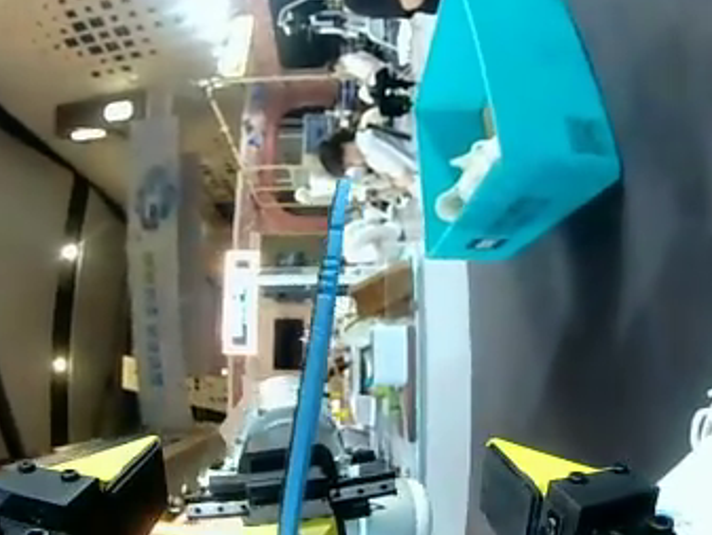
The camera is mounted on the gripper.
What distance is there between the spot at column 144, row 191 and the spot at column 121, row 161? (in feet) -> 2.5 feet.
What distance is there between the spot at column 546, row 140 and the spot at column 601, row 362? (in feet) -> 0.8 feet.
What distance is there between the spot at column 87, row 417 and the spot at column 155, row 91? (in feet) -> 19.3 feet.
